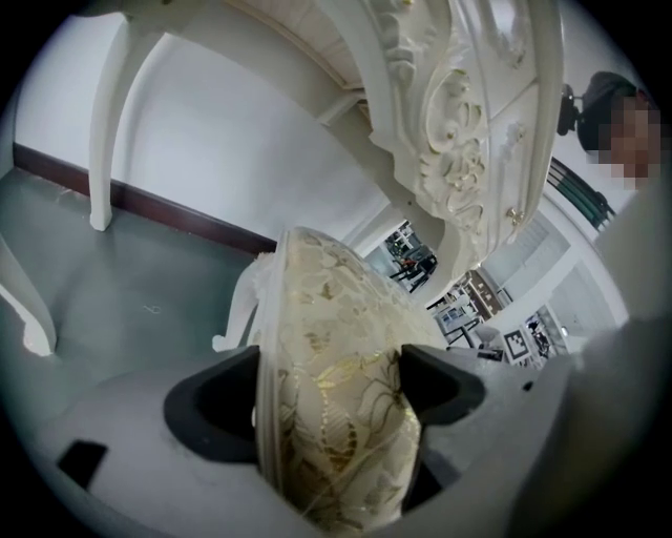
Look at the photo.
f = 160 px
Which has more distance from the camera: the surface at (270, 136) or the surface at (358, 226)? surface at (358, 226)
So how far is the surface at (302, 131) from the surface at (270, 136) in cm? 9.3
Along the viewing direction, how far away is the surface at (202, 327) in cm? 38.0
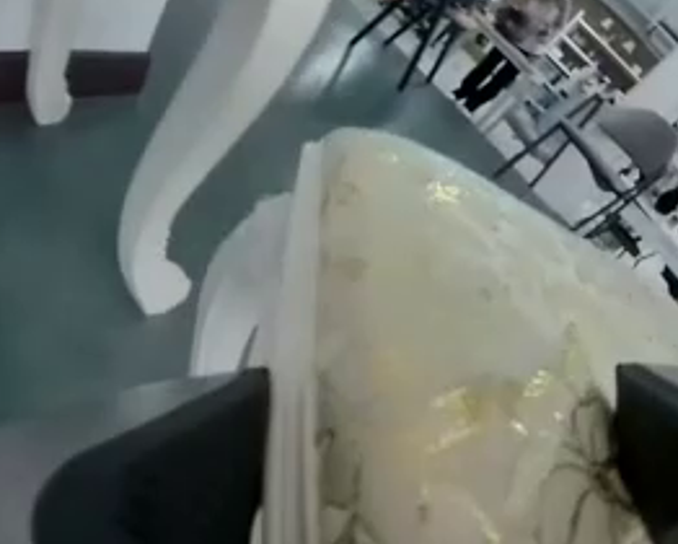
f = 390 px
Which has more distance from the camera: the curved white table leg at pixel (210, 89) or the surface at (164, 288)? surface at (164, 288)
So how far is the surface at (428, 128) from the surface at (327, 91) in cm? 53.6
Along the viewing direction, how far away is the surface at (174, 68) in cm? 90.6
